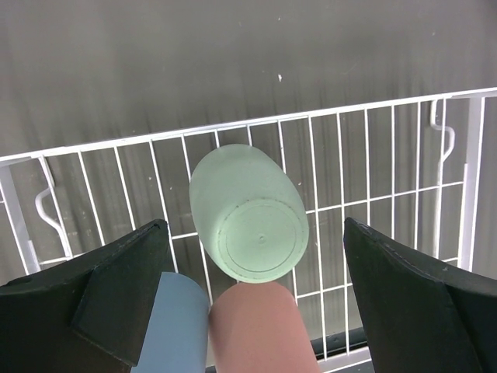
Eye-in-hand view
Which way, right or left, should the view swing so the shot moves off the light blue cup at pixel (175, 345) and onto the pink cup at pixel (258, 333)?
right
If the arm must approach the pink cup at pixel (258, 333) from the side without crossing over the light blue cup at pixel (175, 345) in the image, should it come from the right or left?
right
